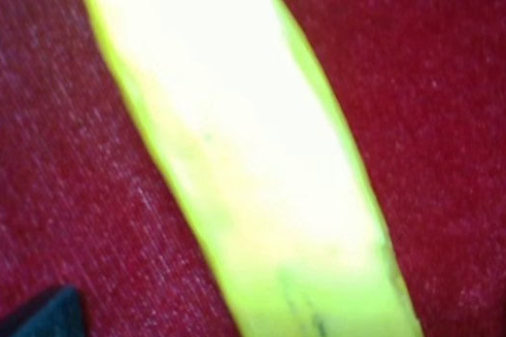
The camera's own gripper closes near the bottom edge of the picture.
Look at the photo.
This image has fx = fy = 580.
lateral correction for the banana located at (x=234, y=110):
left by 1.2 centimeters
